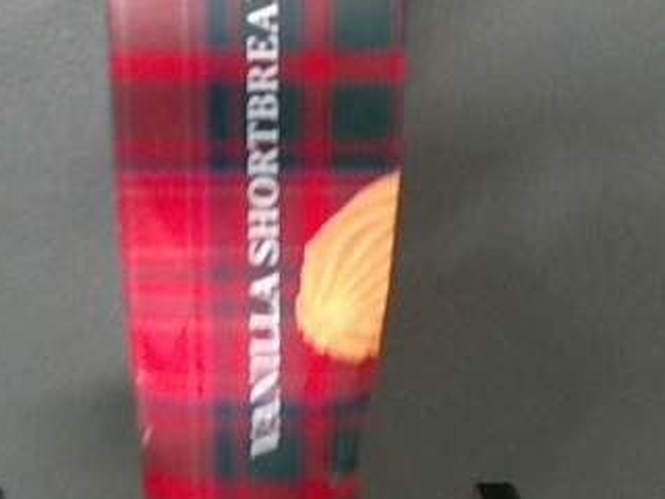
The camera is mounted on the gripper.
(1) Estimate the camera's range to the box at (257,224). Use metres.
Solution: Around 0.11m
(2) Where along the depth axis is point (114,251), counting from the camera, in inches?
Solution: Around 8in
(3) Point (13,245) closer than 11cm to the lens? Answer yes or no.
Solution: No
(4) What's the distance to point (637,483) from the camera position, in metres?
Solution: Around 0.25m
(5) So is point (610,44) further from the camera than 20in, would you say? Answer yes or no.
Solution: No
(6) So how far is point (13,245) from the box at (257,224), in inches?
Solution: Around 5in
